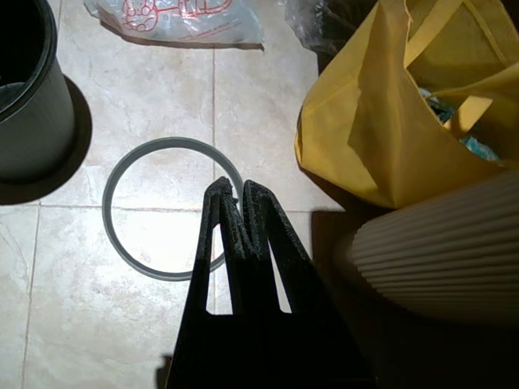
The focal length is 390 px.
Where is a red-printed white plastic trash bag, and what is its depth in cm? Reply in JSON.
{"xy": [183, 14], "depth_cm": 71.2}
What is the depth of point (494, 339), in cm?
71.5
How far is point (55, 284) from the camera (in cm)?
64.8
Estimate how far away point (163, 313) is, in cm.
65.5
